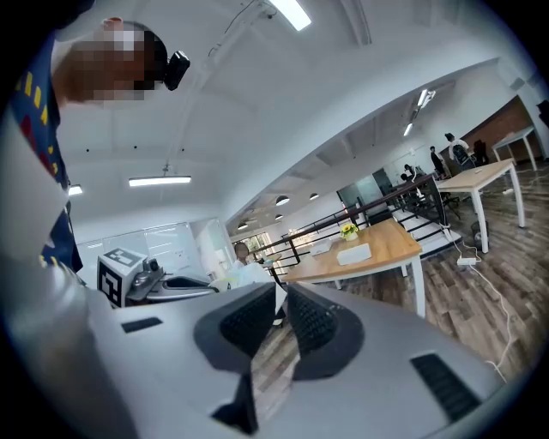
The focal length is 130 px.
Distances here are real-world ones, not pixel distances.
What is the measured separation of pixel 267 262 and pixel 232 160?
9.216 feet

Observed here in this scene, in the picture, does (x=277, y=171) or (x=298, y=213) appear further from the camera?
(x=298, y=213)

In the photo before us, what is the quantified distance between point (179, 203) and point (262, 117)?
9.911 ft

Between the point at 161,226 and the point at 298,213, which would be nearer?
the point at 161,226

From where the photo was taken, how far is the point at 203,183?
3642mm

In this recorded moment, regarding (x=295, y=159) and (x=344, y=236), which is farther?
(x=295, y=159)

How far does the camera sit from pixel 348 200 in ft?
20.43

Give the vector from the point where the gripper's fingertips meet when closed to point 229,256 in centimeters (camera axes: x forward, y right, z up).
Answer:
(346.4, -139.4, -111.7)

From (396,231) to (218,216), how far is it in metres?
4.00

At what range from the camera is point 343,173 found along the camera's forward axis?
5930 millimetres

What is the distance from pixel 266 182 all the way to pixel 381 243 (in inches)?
89.57

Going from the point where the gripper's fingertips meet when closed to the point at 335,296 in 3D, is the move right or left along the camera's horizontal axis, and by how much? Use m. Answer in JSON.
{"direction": "right", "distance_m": 0.043}

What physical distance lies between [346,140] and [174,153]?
18.295 feet

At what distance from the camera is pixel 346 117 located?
1.52m

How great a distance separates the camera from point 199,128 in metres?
2.13

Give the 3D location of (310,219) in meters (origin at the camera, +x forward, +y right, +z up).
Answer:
(7.145, 1.845, -0.170)

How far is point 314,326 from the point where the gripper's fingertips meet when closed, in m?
0.05

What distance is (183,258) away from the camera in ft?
8.69

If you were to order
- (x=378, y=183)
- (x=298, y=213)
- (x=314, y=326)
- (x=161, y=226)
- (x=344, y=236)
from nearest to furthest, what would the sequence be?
(x=314, y=326), (x=344, y=236), (x=161, y=226), (x=378, y=183), (x=298, y=213)

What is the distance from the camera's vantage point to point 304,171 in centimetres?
571.3

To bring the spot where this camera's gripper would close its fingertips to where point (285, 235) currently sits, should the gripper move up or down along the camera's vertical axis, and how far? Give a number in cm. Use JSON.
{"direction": "down", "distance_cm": 96.0}

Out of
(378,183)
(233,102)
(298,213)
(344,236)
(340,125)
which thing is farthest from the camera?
(298,213)

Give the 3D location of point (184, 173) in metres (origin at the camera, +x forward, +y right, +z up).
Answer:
(2.955, -2.516, 1.169)

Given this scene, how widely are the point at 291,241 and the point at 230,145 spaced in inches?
109.03

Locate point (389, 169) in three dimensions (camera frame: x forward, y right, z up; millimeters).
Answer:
(4689, 5225, 2213)

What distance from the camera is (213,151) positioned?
9.406 ft

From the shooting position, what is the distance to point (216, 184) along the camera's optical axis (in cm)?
394.7
